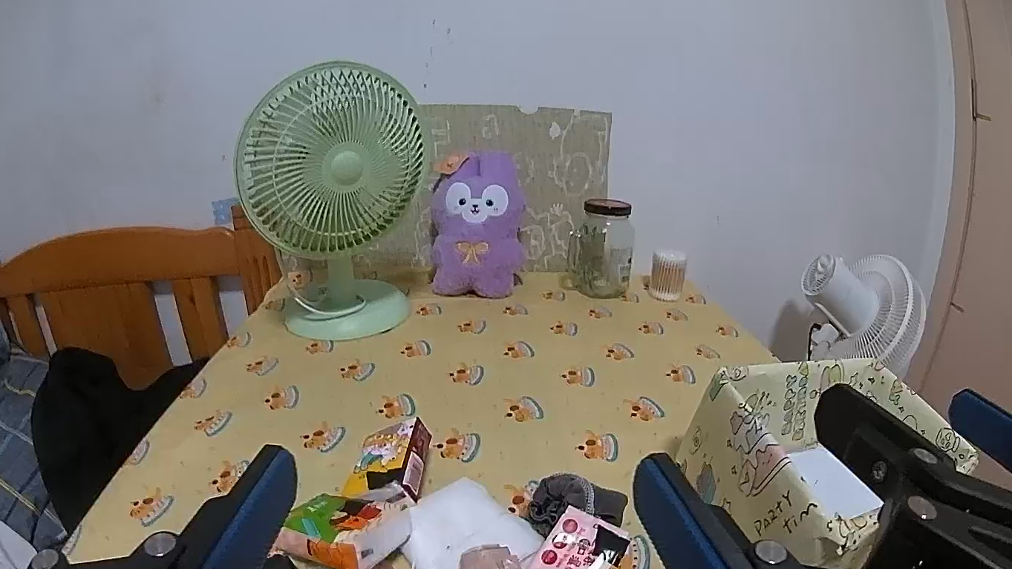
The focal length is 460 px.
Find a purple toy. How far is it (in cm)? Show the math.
Position in the image: (477, 237)
Opposite edges: (435, 225), (520, 224)
Size in pixels = sqrt((520 - 435)**2 + (225 - 224)**2) = 85 px
Real size ~ 12.6 cm
Distance = focal length * real size / size in pixels = 460 * 12.6 / 85 = 68.2 cm
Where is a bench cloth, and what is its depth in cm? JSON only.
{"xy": [532, 356], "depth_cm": 51.1}
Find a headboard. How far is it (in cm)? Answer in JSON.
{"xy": [109, 289], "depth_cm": 73.2}
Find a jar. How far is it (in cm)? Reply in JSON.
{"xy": [601, 252], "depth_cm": 64.6}
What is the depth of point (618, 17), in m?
0.594
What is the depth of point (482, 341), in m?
0.542
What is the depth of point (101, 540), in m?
0.237
